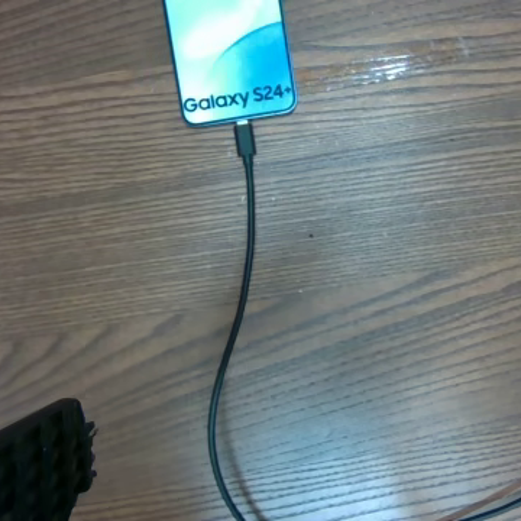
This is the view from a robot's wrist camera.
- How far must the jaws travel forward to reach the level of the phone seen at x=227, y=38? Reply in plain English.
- In the pointing direction, the distance still to close between the jaws and the phone seen at x=227, y=38 is 26.0 cm.
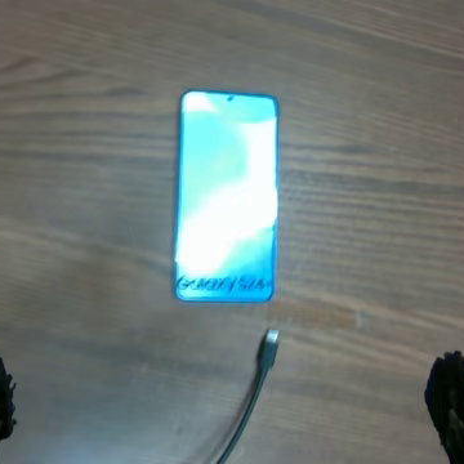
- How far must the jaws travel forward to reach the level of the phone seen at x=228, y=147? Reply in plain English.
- In the pointing direction, the distance still to close between the jaws and the phone seen at x=228, y=147 is 23.9 cm.
